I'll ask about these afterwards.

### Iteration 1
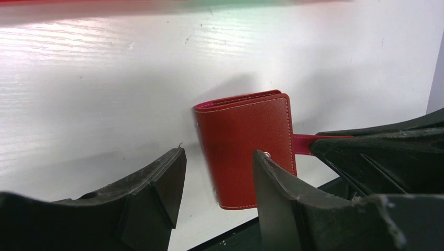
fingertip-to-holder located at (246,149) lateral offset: right 0.8 inches

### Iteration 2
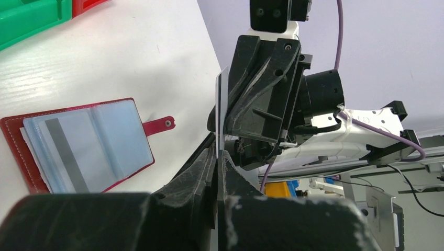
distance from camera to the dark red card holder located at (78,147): 9.4 inches

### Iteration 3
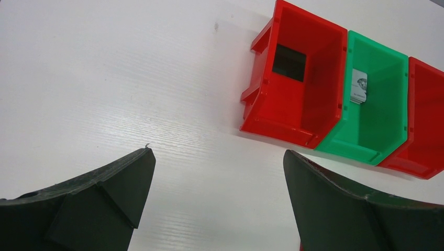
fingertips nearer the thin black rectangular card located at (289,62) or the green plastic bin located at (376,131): the thin black rectangular card
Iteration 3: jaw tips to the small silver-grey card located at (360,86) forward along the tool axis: 9.3 inches
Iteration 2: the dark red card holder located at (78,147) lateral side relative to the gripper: left
